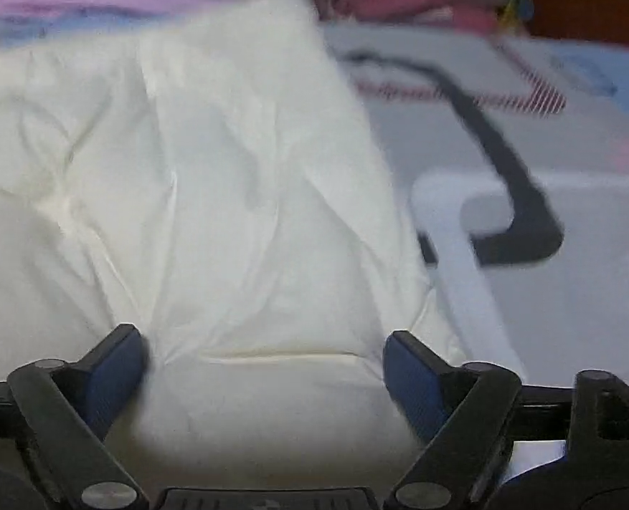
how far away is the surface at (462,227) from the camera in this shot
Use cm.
27.3cm, roughly.
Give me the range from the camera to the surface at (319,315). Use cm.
Looks like 14.2cm.
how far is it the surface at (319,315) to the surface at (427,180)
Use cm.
Close to 18.0cm.
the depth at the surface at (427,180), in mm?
It's 300mm away.
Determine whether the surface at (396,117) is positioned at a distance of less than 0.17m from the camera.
Nope
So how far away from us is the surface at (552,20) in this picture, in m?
Depth: 1.207m.
